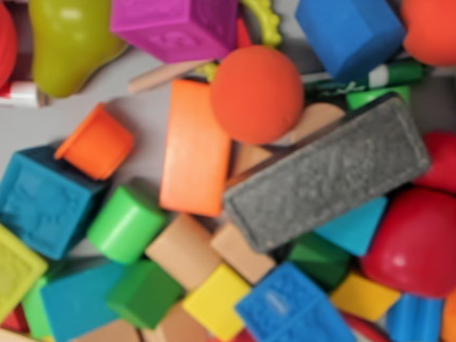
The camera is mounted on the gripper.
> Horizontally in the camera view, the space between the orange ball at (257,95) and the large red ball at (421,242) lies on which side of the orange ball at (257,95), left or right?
right
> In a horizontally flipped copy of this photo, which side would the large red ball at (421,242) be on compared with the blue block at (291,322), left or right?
left
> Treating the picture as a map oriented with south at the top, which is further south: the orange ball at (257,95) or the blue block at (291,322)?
the orange ball
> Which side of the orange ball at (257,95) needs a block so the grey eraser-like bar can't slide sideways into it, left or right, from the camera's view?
right
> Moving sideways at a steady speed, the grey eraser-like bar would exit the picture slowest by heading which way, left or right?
left
